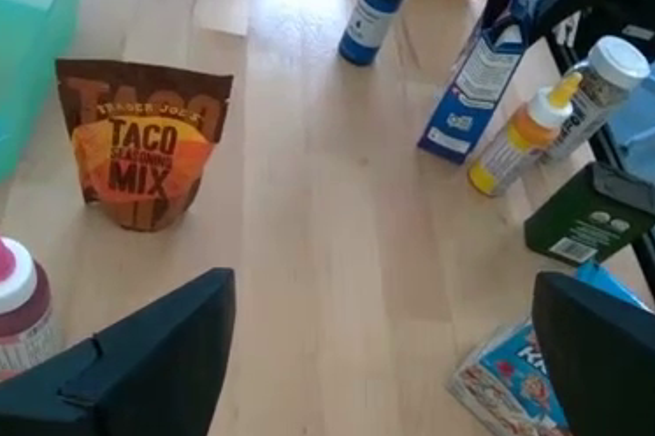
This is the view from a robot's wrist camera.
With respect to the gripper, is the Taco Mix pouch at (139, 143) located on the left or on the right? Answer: left
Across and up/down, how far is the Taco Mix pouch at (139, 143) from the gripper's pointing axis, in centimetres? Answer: left by 11.1 centimetres, down by 2.1 centimetres
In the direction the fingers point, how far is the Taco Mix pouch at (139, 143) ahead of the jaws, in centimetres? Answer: 19.2 centimetres
